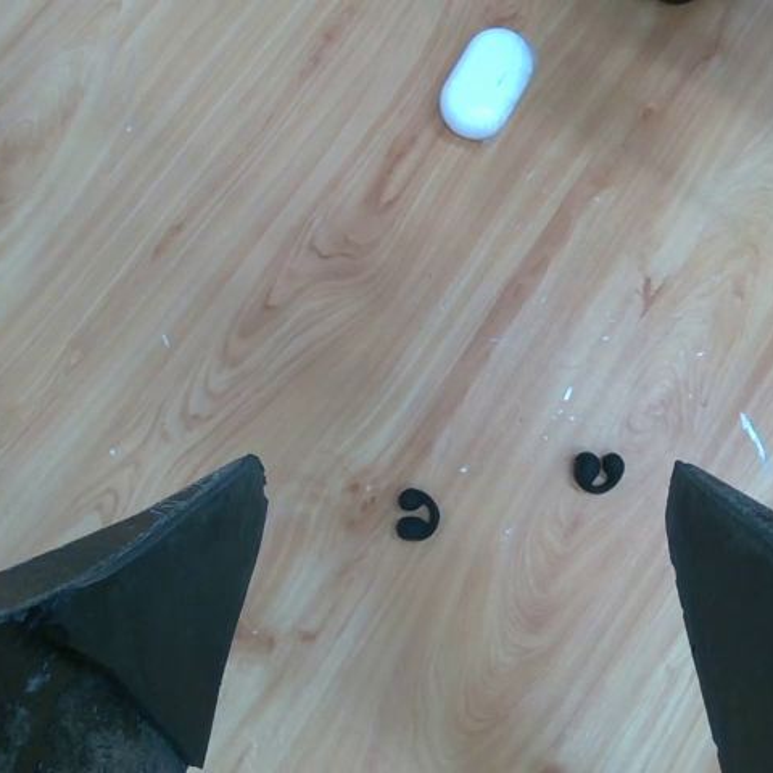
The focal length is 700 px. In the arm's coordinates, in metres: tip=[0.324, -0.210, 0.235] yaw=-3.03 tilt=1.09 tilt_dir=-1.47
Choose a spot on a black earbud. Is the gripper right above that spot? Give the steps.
Black earbud: pixel (586, 466)
Going straight down, the gripper lands at: (455, 508)
Error right in the picture ≈ 0.069 m
Error up in the picture ≈ 0.022 m
Picture right, in the arm's axes = (cos(yaw), sin(yaw)) = (cos(-3.03), sin(-3.03)) = (-0.994, -0.111)
Picture up, in the arm's axes = (-sin(yaw), cos(yaw)) = (0.111, -0.994)
Move = error right * picture right + error up * picture up = 0.069 * (-0.994, -0.111) + 0.022 * (0.111, -0.994) = (-0.066, -0.030) m
Target = tip + move = (0.324, -0.210) + (-0.066, -0.030) = (0.258, -0.240) m
Length of the move = sqrt((-0.066)^2 + (-0.030)^2) = 0.072 m
Lined up (within 0.02 m)? 0.072 >= 0.02, so no
